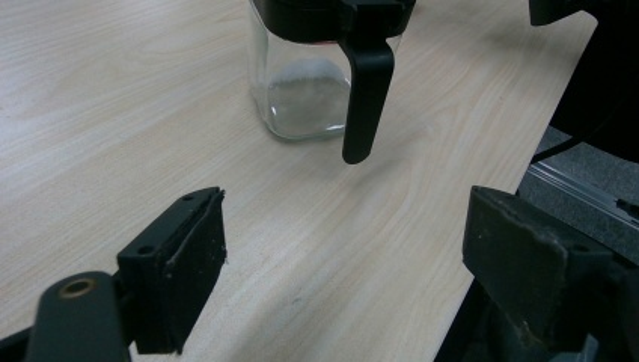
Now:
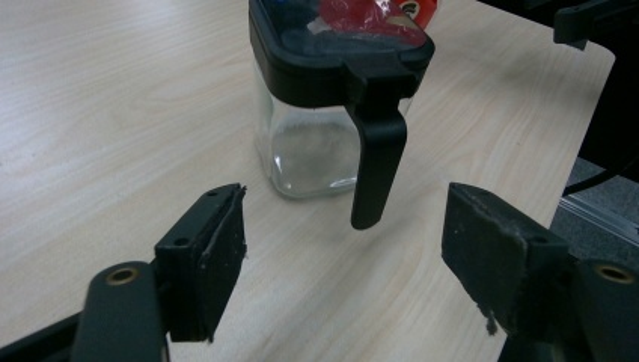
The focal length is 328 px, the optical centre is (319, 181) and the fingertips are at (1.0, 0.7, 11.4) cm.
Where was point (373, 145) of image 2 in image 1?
[363, 74]
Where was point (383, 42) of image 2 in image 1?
out of view
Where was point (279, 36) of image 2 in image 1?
out of view
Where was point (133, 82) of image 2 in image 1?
[128, 35]
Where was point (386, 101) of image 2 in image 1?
[375, 33]
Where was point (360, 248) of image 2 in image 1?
[351, 184]
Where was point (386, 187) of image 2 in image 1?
[374, 120]
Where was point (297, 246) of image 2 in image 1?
[292, 182]
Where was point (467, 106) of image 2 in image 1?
[454, 63]
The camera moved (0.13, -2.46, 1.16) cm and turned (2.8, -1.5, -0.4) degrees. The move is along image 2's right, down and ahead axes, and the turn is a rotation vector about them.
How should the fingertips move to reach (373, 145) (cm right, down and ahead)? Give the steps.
Same point in image 1: (363, 74)
Lens distortion: small
Without the rotation = (363, 74) rotated by (-2.8, 1.5, 0.4) degrees = (372, 91)
Shift in y = 91 - 145 = -54 px
Pixels from centre = 91 - 181 = -90 px
Depth = (focal length * move down - pixels from centre * move ahead) / shift = (328 * (-2.46) - (-90) * 1.16) / (-54) = (-806.88 - (-104.4)) / (-54) = -702.48 / (-54) = 13.0 cm
Right of the camera = (x - centre x) * depth / focal length = (373 - 319) * 13.0 / 328 = 2.1 cm
Down from the camera = (y - centre y) * depth / focal length = (145 - 181) * 13.0 / 328 = -1.4 cm
Offset = (right, down, depth) - fingertips = (2.1, -1.4, 13.0) - (1.0, 0.7, 11.4) = (1.1, -2.1, 1.6) cm
Is that point where the fingertips would close? no
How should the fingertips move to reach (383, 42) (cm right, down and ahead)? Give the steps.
Same point in image 1: out of view, so can't triangulate
Estimated depth: about 13.5 cm
Right of the camera = (x - centre x) * depth / focal length = (383 - 319) * 13.5 / 328 = 2.6 cm
Down from the camera = (y - centre y) * depth / focal length = (42 - 181) * 13.5 / 328 = -5.7 cm
Offset = (right, down, depth) - fingertips = (2.6, -5.7, 13.5) - (1.0, 0.7, 11.4) = (1.6, -6.4, 2.1) cm
Is that point where the fingertips would close? no
